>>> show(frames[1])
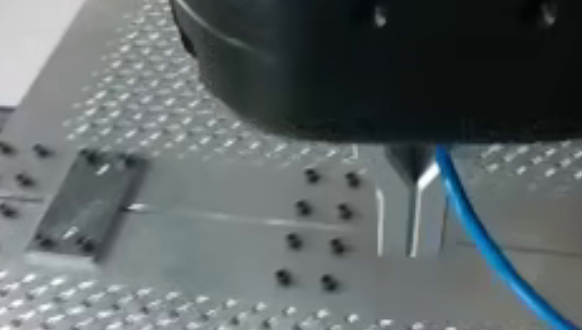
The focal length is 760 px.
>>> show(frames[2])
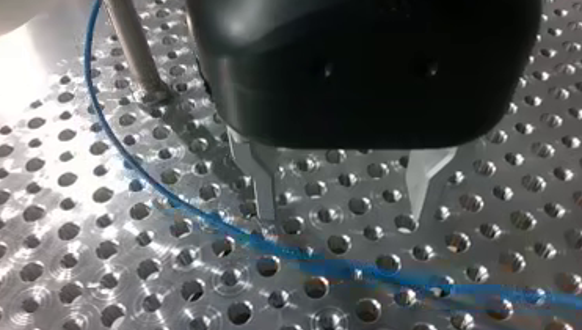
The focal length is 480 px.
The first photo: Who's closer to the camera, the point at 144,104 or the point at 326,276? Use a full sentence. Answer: Looking at the point at 144,104 and the point at 326,276, what sits nearer the lens is the point at 326,276.
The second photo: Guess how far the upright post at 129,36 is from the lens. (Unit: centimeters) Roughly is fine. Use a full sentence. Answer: The upright post at 129,36 is at a depth of 21 cm.
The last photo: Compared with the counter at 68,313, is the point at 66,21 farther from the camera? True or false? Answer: true
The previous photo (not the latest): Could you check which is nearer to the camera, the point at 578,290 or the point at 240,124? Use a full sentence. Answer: When the point at 578,290 and the point at 240,124 are compared by distance to the camera, the closer is the point at 578,290.
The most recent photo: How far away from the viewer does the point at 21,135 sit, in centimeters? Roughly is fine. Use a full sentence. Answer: The point at 21,135 has a depth from the camera of 23 cm.
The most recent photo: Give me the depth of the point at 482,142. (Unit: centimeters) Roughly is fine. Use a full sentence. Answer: From where the picture was taken, the point at 482,142 is about 21 cm away.
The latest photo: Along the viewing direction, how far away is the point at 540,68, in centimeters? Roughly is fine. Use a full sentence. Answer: The z-distance from the camera to the point at 540,68 is 24 cm.
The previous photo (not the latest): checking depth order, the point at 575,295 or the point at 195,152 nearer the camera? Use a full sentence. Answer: Comparing the point at 575,295 with the point at 195,152, the nearer to the camera is the point at 575,295.
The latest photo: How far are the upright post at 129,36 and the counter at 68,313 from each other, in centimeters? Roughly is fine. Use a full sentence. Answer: The 3D distance between the upright post at 129,36 and the counter at 68,313 comes to 12 cm.
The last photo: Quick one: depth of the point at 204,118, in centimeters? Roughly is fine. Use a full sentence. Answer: In camera coordinates, the point at 204,118 has a depth of 23 cm.
